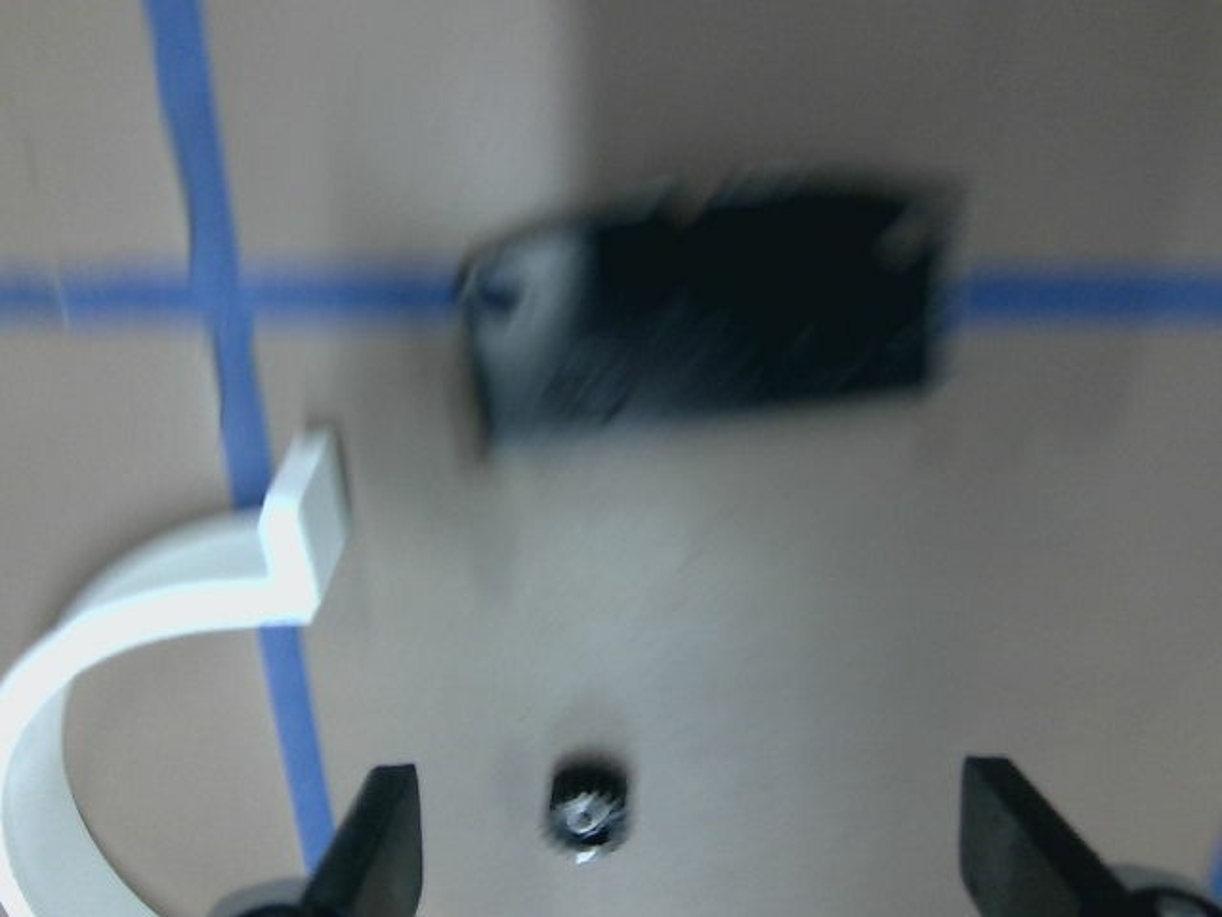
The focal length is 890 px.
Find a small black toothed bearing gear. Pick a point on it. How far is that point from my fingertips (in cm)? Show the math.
Where the fingertips would meet: pixel (684, 779), depth ≈ 16.0 cm
Small black toothed bearing gear: pixel (587, 810), depth ≈ 26.6 cm
Ahead = object depth − fingertip depth = 26.6 − 16.0 = 10.6 cm
Right of the fingertips ≈ -2.1 cm
Down from the fingertips ≈ 4.7 cm
Distance = √(ahead² + right² + down²) = √(10.6² + (-2.1)² + 4.7²) = 11.8 cm
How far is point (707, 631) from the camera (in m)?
0.252
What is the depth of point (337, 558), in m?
0.244
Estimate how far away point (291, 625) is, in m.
0.249
